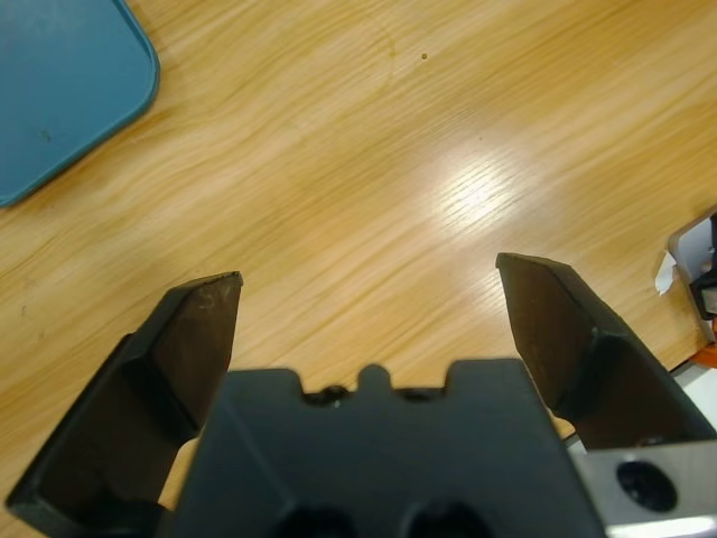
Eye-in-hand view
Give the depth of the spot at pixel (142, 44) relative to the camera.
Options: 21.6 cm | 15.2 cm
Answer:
21.6 cm
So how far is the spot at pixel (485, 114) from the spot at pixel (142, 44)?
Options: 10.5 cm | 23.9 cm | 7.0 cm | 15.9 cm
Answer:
23.9 cm
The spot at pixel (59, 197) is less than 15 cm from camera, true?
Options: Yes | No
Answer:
No
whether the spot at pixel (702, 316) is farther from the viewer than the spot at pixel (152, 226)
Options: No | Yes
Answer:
Yes
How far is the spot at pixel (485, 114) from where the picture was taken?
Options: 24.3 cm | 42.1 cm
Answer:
24.3 cm
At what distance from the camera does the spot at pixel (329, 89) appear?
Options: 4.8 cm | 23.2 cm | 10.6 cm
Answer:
23.2 cm
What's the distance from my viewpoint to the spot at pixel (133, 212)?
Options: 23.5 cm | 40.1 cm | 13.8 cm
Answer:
23.5 cm
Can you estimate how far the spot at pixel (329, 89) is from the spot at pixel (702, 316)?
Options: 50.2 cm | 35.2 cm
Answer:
35.2 cm
